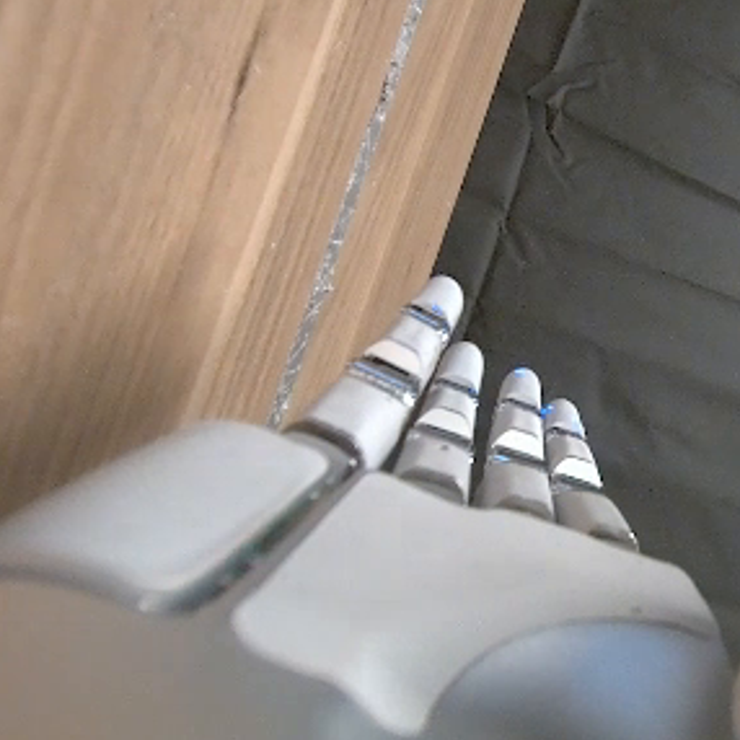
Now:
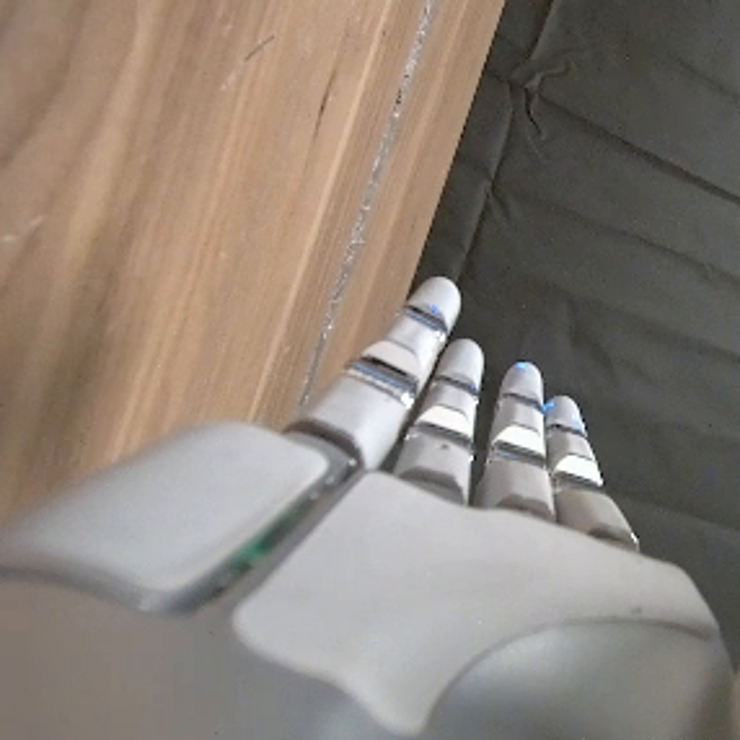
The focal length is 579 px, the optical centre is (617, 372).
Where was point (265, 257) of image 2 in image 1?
[136, 320]
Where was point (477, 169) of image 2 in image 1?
[488, 200]
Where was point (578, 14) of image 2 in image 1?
[607, 20]
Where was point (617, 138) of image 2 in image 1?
[653, 162]
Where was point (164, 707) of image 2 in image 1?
on the gripper
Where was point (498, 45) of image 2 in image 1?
[514, 56]
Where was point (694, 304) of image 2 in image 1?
out of view
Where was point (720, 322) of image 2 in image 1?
out of view
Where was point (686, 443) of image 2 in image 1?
out of view
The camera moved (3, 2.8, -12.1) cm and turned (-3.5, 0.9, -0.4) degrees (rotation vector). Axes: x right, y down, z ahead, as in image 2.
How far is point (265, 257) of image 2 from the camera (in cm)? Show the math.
Same point in image 1: (136, 320)
Lens distortion: small, but non-square pixels can throw off triangulation
Depth ≈ 29.4 cm
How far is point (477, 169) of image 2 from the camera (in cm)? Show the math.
Same point in image 1: (488, 200)
Lens distortion: small, but non-square pixels can throw off triangulation
Depth ≈ 67.9 cm
